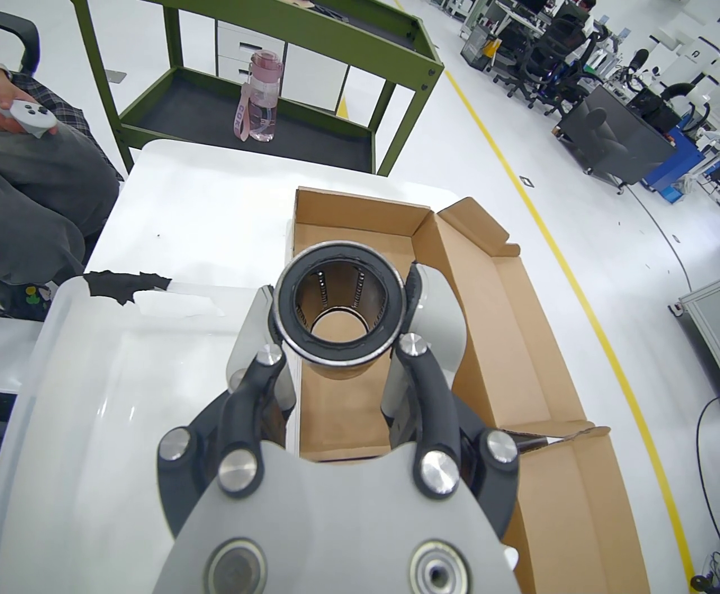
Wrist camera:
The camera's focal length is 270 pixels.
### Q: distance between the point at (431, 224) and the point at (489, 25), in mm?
4528

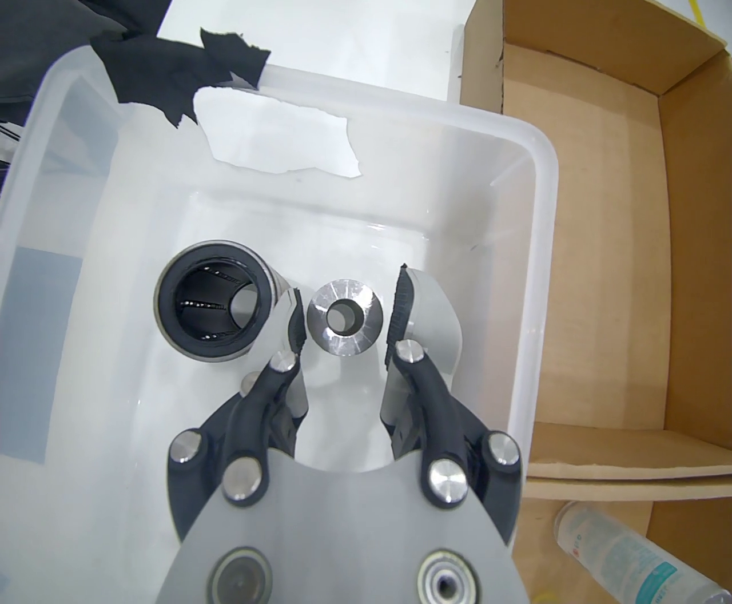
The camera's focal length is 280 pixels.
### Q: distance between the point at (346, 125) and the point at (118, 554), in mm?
289

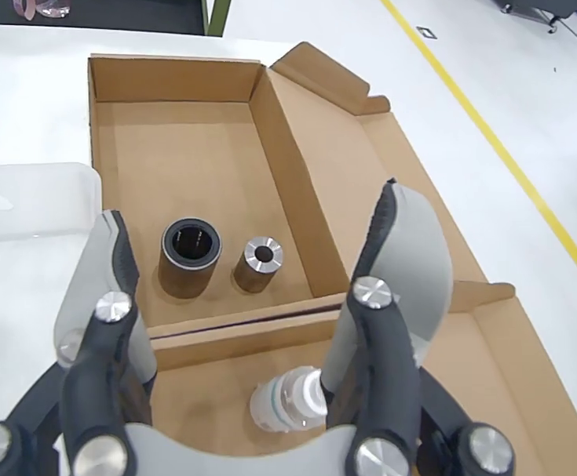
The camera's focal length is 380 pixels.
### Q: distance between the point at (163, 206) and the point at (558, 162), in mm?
2225

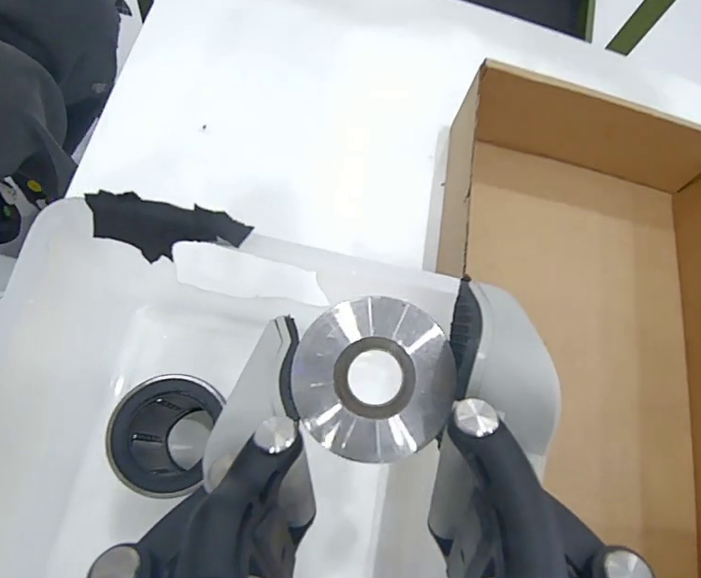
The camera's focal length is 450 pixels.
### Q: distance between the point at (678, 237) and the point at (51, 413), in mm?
456

